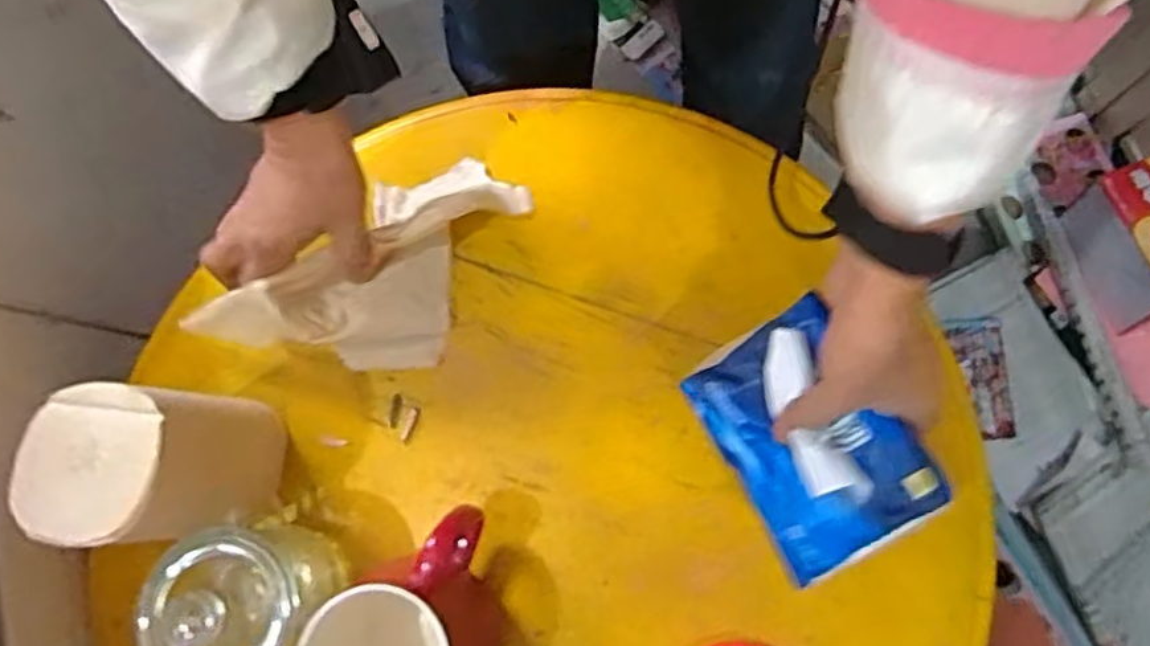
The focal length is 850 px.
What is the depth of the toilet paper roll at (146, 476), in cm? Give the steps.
Edge pixels: (12, 465), (285, 465)
True span ~ 15.6 cm
Apparent span = 285 - 12 = 273 px
Depth = focal length * true span / apparent span = 850 * 15.6 / 273 = 48.6 cm
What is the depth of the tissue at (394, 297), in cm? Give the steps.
Edge pixels: (224, 342), (483, 163)
True span ~ 20.7 cm
Apparent span = sqrt((483 - 224)**2 + (342 - 163)**2) = 315 px
Depth = focal length * true span / apparent span = 850 * 20.7 / 315 = 55.9 cm
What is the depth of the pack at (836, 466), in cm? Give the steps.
Edge pixels: (748, 333), (883, 547)
True span ~ 13.9 cm
Apparent span = sqrt((883 - 748)**2 + (547 - 333)**2) = 253 px
Depth = focal length * true span / apparent span = 850 * 13.9 / 253 = 46.7 cm
